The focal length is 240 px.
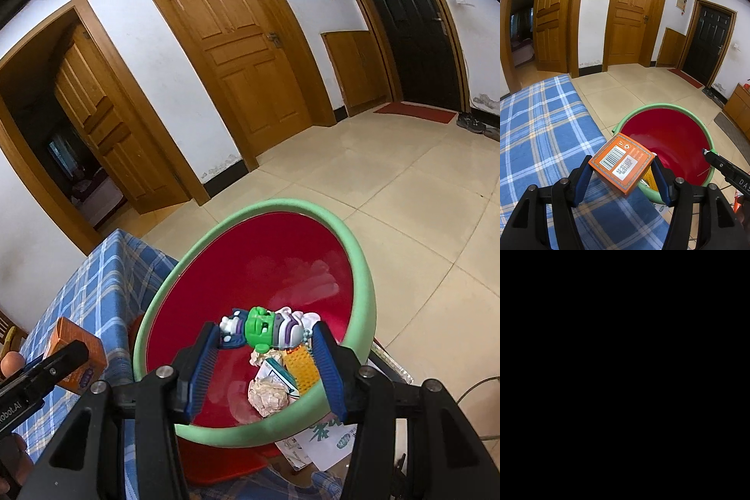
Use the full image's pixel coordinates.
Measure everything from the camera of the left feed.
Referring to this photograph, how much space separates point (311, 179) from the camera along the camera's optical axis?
131.3cm

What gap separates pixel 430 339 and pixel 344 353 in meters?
0.647

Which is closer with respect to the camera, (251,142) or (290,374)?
(290,374)

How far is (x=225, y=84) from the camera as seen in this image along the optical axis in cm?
148.7

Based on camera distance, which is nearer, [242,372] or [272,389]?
[272,389]

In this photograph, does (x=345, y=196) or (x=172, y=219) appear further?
(x=172, y=219)

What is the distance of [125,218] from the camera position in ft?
8.098

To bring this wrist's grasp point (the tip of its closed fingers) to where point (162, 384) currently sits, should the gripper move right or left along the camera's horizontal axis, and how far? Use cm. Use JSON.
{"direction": "left", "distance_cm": 3.9}

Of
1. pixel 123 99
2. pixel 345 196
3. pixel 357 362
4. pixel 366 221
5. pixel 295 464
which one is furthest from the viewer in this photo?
pixel 123 99

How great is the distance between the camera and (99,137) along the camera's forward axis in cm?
158.6

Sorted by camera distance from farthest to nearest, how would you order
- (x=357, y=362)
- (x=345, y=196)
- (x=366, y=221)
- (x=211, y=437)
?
1. (x=345, y=196)
2. (x=366, y=221)
3. (x=211, y=437)
4. (x=357, y=362)

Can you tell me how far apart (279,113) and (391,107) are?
3.967ft

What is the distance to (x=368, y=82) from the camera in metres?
1.728

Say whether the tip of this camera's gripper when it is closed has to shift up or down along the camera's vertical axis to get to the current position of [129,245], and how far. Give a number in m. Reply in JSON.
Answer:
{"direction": "up", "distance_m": 0.059}

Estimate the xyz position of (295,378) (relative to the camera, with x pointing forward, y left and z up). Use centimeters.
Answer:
(32.0, -6.8, -19.7)

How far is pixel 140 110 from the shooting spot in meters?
1.177

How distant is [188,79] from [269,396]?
1.672 metres

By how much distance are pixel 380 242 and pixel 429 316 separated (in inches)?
14.12

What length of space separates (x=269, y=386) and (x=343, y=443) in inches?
5.98

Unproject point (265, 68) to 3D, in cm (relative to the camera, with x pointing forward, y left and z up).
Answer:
(154.2, -10.7, 152.4)

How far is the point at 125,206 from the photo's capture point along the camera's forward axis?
9.468ft

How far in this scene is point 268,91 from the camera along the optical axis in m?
1.662

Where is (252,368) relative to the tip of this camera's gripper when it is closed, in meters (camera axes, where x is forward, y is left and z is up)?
(0.237, 0.006, -0.152)

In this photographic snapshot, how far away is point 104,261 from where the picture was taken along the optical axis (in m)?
0.357

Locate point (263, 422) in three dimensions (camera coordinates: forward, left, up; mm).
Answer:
(113, -6, -101)

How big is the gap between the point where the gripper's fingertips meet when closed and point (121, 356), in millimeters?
162

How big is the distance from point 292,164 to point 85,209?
2913mm
